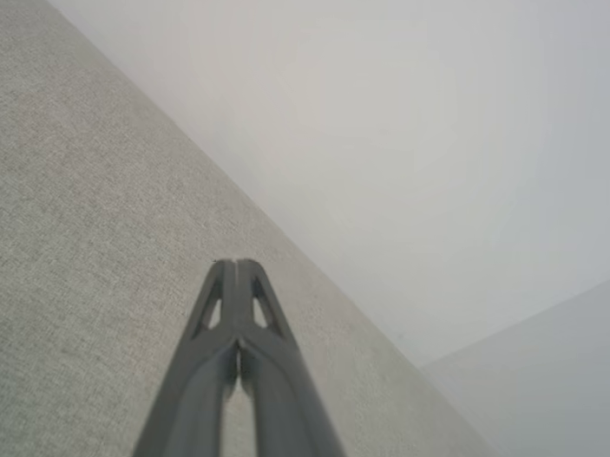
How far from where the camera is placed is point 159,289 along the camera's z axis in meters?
0.259

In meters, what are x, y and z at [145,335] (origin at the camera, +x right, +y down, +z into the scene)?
(-0.090, 0.061, 0.229)

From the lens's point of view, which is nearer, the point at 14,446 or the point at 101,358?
the point at 14,446

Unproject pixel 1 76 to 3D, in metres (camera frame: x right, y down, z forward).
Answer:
(-0.206, -0.104, 0.261)

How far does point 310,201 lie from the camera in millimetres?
700

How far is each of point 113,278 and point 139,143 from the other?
6.44 inches

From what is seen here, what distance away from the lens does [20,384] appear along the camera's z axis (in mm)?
163

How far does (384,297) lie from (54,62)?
643 millimetres

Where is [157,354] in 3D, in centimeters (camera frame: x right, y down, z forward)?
(-8.2, 7.1, 22.8)

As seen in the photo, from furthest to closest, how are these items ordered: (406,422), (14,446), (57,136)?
1. (406,422)
2. (57,136)
3. (14,446)

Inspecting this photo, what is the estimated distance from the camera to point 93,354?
19.6cm

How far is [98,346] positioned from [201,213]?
6.96 inches

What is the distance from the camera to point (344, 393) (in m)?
0.367

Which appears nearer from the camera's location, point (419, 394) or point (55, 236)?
point (55, 236)

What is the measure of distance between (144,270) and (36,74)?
18.2 centimetres

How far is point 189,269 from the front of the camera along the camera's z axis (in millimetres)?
296

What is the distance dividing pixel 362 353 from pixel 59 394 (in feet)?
1.086

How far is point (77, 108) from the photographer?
1.024 feet

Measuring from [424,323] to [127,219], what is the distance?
2.214 ft

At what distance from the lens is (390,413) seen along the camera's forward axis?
0.418 m

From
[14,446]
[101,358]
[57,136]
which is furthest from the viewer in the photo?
[57,136]

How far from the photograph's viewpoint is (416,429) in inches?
17.53

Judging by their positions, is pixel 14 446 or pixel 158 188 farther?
pixel 158 188
